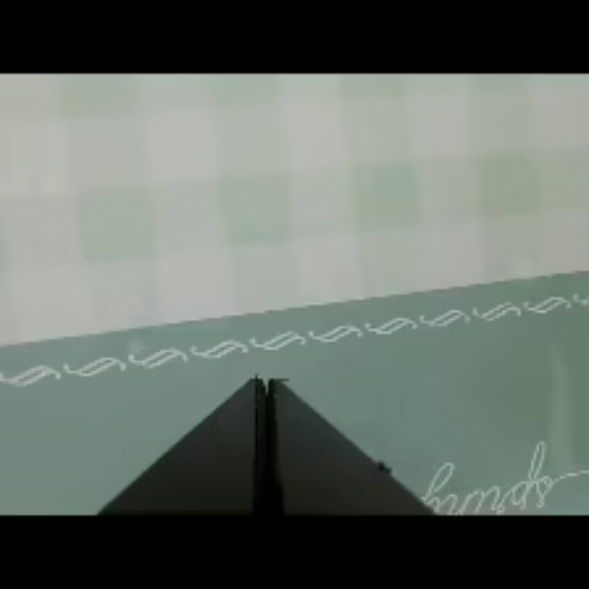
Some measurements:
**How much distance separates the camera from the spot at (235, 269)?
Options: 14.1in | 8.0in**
14.1in

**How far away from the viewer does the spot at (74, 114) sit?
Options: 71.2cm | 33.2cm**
33.2cm

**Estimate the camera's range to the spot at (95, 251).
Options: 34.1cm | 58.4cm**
34.1cm

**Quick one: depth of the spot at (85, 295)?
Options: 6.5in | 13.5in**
13.5in

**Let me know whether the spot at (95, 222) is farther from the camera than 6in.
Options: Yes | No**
Yes

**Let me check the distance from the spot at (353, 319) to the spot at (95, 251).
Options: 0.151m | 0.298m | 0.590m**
0.151m

